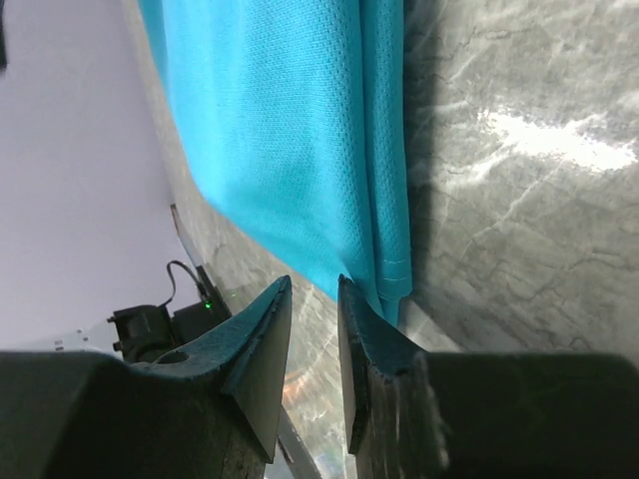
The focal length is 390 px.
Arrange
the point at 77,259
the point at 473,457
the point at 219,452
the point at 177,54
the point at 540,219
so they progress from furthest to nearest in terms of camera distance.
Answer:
1. the point at 77,259
2. the point at 177,54
3. the point at 540,219
4. the point at 219,452
5. the point at 473,457

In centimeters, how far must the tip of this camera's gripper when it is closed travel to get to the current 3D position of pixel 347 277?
1.4

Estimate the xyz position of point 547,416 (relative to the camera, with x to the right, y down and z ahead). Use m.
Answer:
(0.017, 0.014, 0.030)

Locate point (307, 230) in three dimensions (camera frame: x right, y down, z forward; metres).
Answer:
(-0.009, -0.003, 0.168)

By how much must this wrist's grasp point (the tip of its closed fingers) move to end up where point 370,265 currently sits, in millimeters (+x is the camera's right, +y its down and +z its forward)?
(20, -9, -12)

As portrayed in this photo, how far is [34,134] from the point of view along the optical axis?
615 millimetres

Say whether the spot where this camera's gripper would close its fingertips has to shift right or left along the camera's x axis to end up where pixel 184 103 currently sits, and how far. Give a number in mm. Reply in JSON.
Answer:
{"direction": "left", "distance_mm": 76}

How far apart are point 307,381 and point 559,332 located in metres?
0.247

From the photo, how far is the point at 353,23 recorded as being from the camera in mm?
101

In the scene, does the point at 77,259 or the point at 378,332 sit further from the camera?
the point at 77,259

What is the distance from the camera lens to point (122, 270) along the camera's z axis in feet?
2.655

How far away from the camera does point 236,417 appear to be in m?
0.070

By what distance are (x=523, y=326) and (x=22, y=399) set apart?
0.106m

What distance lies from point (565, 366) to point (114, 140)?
77.5 centimetres

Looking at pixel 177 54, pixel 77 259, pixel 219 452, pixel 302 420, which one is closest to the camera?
pixel 219 452

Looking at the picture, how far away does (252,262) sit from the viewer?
347mm

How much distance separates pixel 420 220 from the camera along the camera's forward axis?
128 mm

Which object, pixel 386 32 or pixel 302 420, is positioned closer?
pixel 386 32

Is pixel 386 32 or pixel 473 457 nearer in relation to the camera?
pixel 473 457

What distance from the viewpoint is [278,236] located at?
189mm

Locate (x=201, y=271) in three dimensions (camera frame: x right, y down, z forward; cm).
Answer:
(-21.3, 5.8, 66.0)

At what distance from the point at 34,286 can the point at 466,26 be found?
34.66 inches

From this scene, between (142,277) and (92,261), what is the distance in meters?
0.106

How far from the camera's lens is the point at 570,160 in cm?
8.0

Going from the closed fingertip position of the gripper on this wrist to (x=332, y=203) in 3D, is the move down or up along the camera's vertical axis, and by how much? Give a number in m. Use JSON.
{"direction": "up", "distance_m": 0.030}

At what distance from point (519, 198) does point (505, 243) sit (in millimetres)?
13

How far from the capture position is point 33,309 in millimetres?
752
